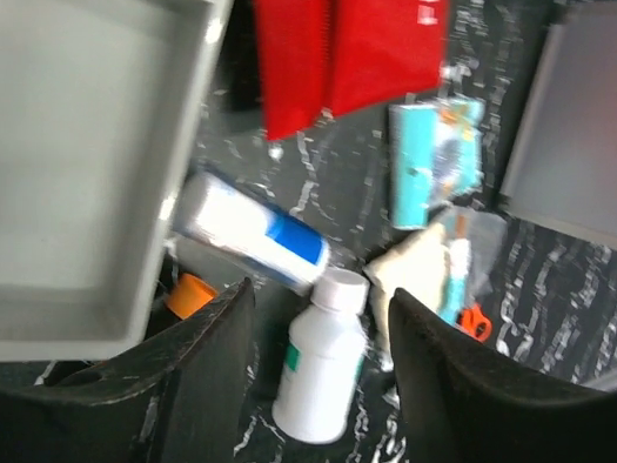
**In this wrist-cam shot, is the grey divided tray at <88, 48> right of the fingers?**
no

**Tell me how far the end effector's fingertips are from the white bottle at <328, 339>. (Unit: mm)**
116

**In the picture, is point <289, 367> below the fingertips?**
yes

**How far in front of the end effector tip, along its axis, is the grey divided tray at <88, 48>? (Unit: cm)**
9.1

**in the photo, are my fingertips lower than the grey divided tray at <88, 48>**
yes

